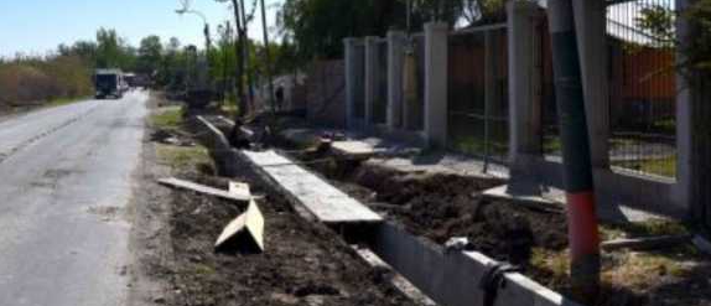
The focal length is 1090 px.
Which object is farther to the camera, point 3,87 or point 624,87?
point 3,87

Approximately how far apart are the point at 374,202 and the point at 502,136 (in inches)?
107

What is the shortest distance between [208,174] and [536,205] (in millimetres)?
10957

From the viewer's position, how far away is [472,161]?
17.5 metres

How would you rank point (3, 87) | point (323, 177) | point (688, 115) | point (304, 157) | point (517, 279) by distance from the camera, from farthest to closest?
point (3, 87), point (304, 157), point (323, 177), point (688, 115), point (517, 279)

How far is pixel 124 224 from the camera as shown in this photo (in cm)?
1292

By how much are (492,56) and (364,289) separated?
7.99 m

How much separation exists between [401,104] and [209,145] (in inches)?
341

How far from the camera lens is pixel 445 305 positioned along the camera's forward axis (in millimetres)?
10073

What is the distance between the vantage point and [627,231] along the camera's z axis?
32.0 ft

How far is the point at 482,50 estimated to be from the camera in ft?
58.5

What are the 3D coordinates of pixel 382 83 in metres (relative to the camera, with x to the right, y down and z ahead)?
(0.65, -1.70, 26.82)

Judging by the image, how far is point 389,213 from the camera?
14.0 metres

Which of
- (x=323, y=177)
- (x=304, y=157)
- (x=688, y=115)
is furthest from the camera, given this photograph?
(x=304, y=157)

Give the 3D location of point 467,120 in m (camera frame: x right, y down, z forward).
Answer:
(1.93, -0.56, 18.97)

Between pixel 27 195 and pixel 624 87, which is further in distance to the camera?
pixel 27 195

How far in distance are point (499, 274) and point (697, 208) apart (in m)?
2.37

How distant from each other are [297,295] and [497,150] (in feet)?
28.1

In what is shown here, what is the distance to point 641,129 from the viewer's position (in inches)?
451

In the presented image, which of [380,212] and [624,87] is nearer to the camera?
[624,87]

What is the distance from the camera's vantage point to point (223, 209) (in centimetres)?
1469

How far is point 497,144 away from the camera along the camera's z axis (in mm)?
17267

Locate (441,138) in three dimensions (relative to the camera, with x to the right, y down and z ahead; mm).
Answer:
(1606, -278, 20543)
